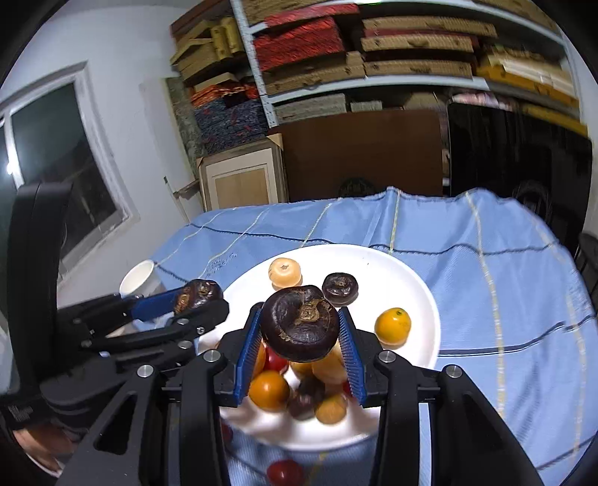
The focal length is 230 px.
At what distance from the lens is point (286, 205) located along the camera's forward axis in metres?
0.528

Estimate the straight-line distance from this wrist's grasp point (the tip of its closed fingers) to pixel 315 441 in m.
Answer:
0.105

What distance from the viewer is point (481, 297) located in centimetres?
21.5

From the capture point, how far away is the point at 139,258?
116.1cm

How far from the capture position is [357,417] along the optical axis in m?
0.152

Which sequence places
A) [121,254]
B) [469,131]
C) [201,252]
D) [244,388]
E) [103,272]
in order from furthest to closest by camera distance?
[121,254]
[103,272]
[469,131]
[201,252]
[244,388]

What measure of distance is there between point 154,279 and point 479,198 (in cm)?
57.6

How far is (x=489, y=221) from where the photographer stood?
11.77 inches

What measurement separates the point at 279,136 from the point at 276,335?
47.54 inches

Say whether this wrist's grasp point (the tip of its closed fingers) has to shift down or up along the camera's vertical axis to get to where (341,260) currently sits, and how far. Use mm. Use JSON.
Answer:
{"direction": "up", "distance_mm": 28}

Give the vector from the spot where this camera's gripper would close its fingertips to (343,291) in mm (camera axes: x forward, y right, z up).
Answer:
(126, 48, -5)

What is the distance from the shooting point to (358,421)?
14.7 centimetres

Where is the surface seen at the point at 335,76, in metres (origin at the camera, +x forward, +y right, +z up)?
(0.842, 0.166, 0.849)

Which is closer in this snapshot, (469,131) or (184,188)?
(469,131)

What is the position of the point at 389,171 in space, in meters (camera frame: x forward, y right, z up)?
(1.023, 0.438, 0.409)

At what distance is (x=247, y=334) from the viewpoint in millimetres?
93

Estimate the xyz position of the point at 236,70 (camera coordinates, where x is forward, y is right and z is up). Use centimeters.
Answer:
(120.0, -45.6, 130.7)

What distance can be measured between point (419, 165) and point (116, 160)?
1.626 metres

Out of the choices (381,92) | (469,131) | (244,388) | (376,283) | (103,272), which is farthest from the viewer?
(103,272)

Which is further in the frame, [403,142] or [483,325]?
[403,142]

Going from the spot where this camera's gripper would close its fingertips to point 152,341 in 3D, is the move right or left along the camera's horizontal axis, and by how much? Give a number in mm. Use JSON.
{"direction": "left", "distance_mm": 77}

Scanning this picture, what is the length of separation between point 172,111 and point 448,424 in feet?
5.681

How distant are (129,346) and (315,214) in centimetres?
41.5

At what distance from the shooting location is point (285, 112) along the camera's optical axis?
1089 millimetres

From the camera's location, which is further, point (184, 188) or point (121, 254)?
point (184, 188)

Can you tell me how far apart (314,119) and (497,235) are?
1023mm

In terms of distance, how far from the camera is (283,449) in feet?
0.493
